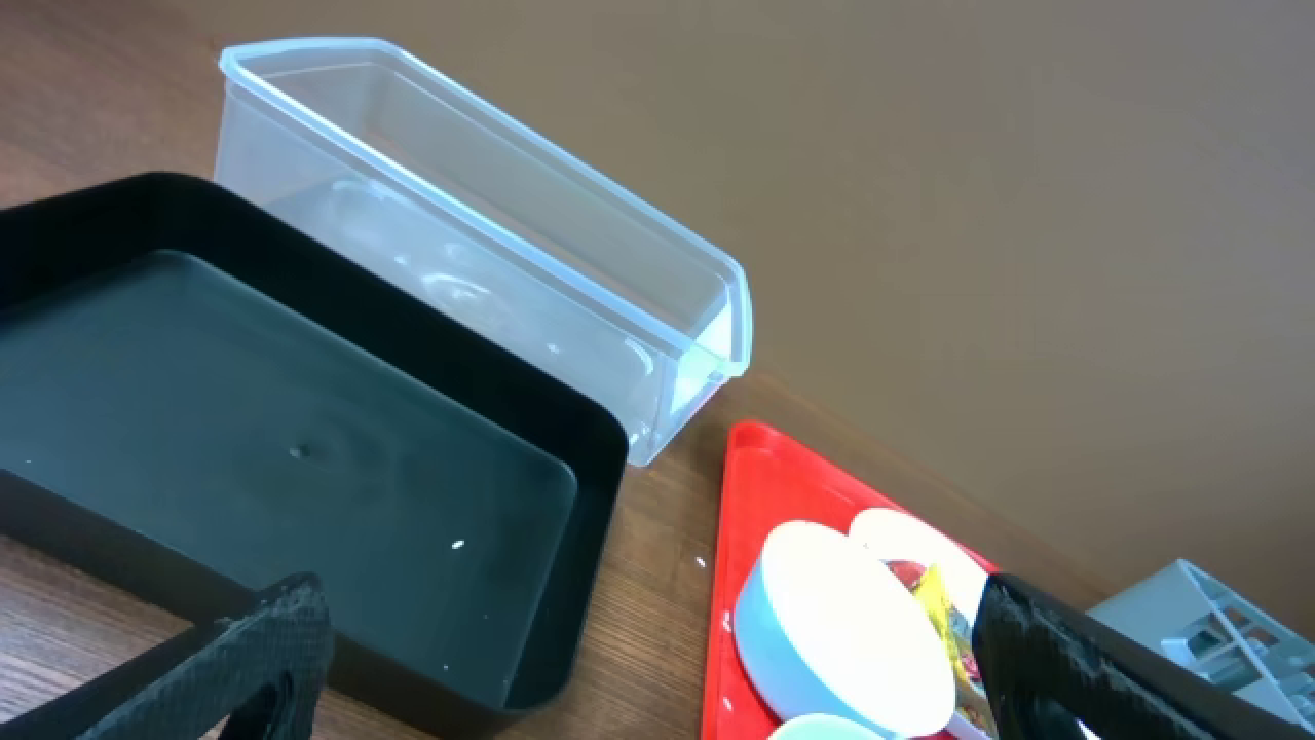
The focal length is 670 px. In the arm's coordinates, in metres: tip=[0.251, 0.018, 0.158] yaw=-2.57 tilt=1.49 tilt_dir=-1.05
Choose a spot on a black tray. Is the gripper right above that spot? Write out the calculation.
Black tray: at (245, 453)
Spot straight below the gripper: below the picture
Gap right in the picture ≈ -0.095 m
Gap up in the picture ≈ 0.152 m
Picture right, in the arm's axes = (cos(yaw), sin(yaw)) = (cos(-2.57), sin(-2.57)) = (-0.841, -0.541)
Picture up, in the arm's axes = (-sin(yaw), cos(yaw)) = (0.541, -0.841)
Move = gap right × picture right + gap up × picture up = -0.095 × (-0.841, -0.541) + 0.152 × (0.541, -0.841) = (0.162, -0.076) m
Goal = tip + move = (0.251, 0.018) + (0.162, -0.076) = (0.413, -0.058) m
Distance to move = √(0.162² + (-0.076)²) = 0.179 m
Lined up (within 0.02 m)? 0.179 ≥ 0.02, so no
